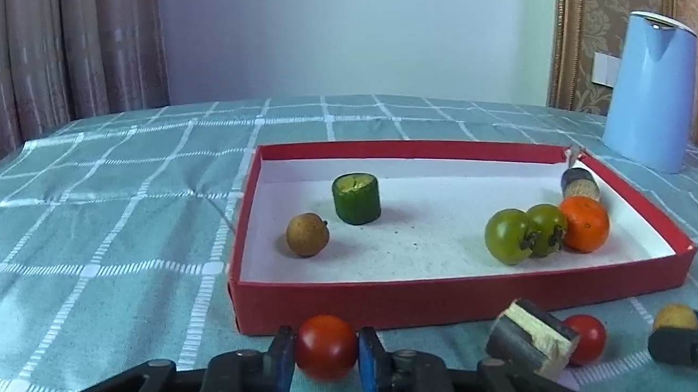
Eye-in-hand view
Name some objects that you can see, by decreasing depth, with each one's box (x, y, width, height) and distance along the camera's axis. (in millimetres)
- green cucumber piece: [332, 173, 49, 52], 265 mm
- small orange fruit: [559, 195, 51, 58], 238 mm
- green tomato: [526, 204, 41, 53], 233 mm
- green tomato: [485, 209, 53, 57], 225 mm

